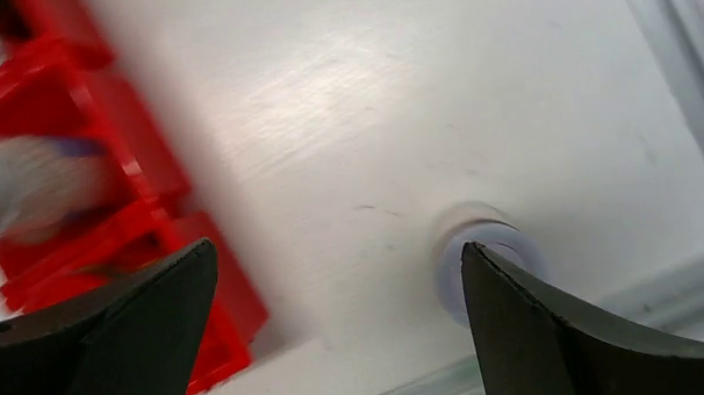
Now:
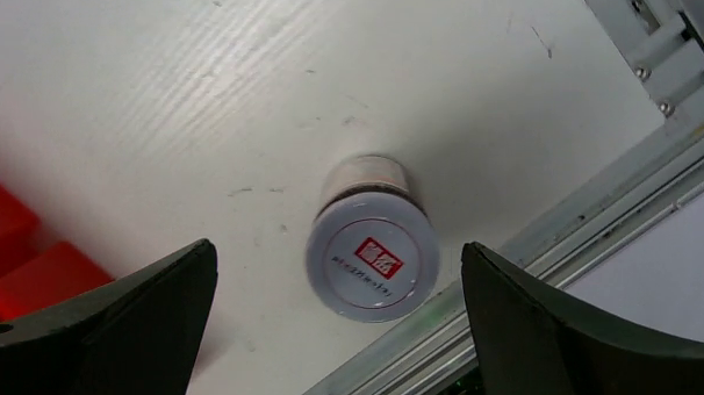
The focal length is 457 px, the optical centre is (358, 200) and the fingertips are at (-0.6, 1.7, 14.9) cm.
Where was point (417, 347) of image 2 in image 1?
[462, 394]
